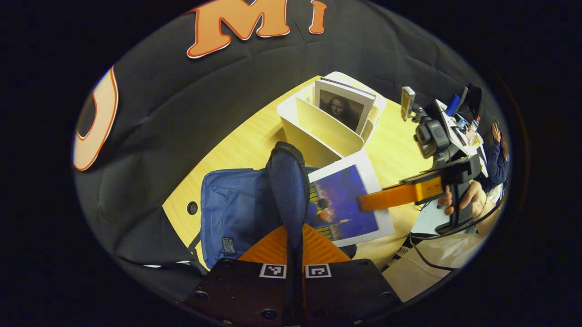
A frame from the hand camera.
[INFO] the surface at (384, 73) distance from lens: 0.681 m
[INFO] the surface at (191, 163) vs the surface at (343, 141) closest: the surface at (343, 141)
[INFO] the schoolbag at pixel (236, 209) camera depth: 0.326 m
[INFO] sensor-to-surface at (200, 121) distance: 0.367 m
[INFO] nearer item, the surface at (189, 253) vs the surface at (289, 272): the surface at (289, 272)
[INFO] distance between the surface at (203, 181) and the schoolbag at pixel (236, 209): 0.135 m
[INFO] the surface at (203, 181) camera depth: 0.354 m
